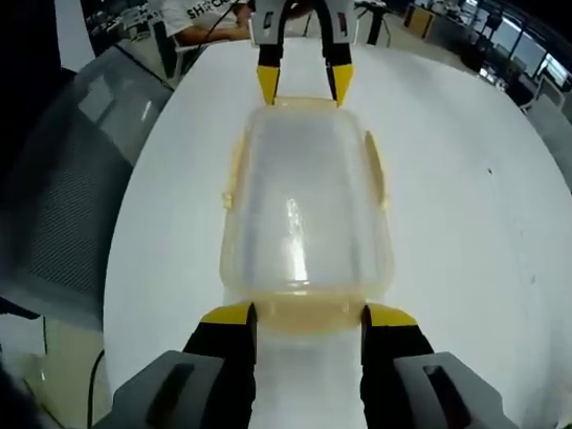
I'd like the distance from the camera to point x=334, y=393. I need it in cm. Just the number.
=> 15.0
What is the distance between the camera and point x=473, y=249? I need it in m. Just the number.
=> 0.205
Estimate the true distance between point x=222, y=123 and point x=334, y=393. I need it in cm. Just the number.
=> 36.3
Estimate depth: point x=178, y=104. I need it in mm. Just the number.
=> 339
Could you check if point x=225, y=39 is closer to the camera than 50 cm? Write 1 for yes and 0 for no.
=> 0
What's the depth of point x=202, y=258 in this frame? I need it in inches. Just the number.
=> 8.4
